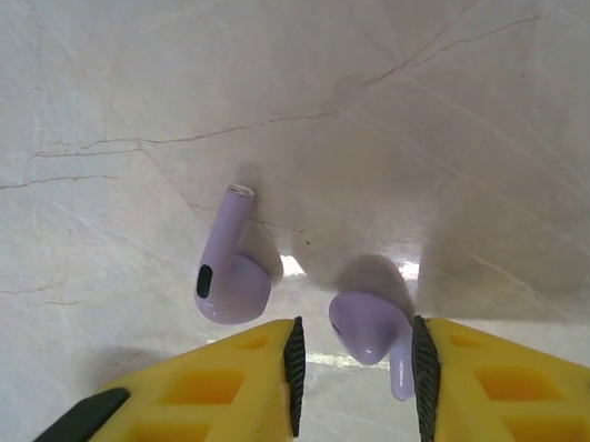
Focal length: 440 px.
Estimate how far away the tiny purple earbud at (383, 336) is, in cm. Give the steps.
Real span ≈ 1.4 cm
Edge pixels: (359, 361), (405, 315)
Span in pixels = √((405 - 359)² + (361 - 315)²) = 65 px
Depth = focal length · real span / span in pixels = 440 · 1.4 / 65 = 9.5 cm
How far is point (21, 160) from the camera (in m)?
0.104
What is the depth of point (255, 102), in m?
0.086
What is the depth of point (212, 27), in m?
0.081
